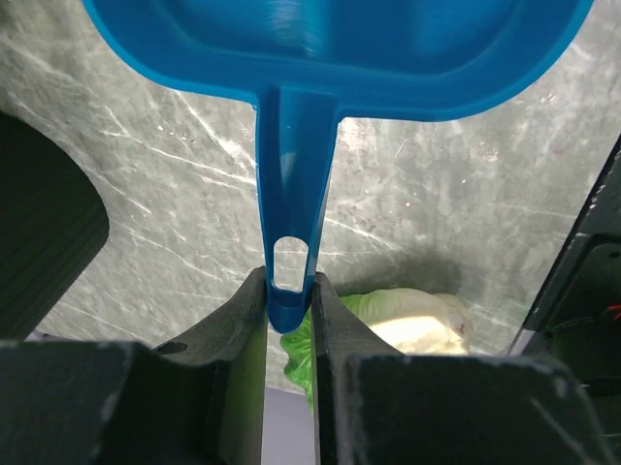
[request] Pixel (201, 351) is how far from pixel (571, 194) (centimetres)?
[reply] About 27.6 centimeters.
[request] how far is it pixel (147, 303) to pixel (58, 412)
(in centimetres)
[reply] About 50.7 centimeters apart.
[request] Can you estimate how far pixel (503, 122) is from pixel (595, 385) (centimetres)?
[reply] I get 20.2 centimeters.
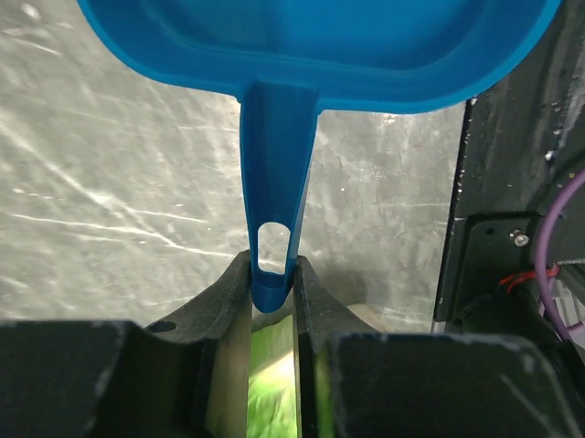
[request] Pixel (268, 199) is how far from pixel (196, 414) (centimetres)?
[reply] About 6.8 centimeters.
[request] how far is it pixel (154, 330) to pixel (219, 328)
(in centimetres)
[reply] About 1.3 centimeters apart.
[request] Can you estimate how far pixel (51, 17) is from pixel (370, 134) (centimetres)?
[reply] I get 20.4 centimeters.
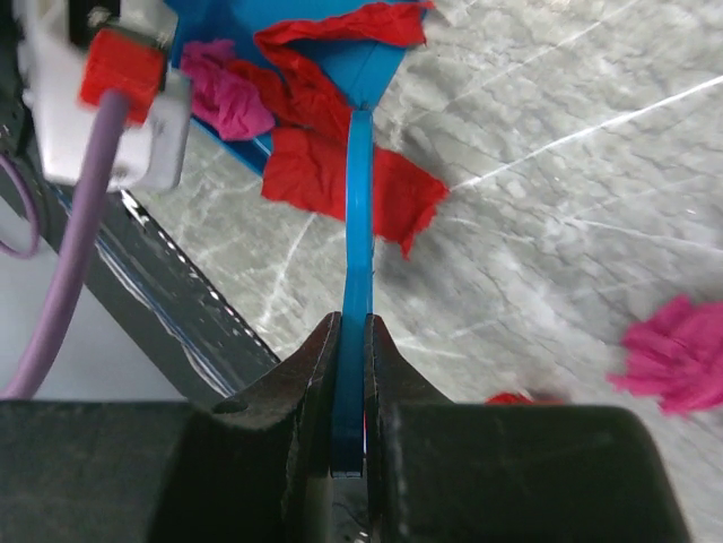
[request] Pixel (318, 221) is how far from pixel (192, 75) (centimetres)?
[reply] About 10.6 centimeters.
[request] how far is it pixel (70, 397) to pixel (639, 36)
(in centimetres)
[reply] About 59.2 centimeters apart.
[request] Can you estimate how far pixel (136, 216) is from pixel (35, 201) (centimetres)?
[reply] I get 12.7 centimeters.
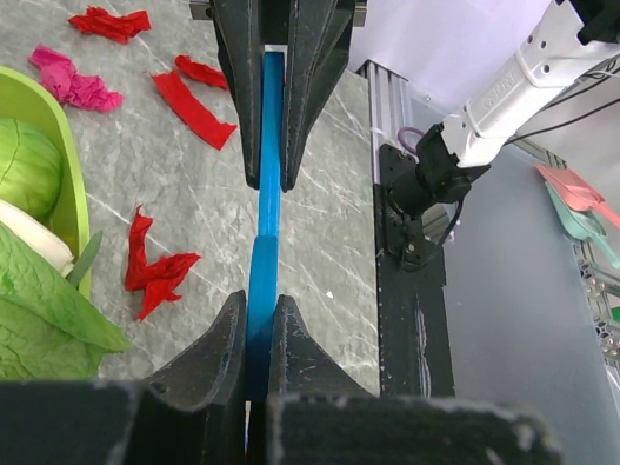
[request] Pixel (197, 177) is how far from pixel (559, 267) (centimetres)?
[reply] About 69.9 centimeters.
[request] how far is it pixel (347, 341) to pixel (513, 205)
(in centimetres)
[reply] About 51.5 centimeters apart.
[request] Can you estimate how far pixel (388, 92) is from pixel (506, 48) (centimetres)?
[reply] I get 21.2 centimeters.
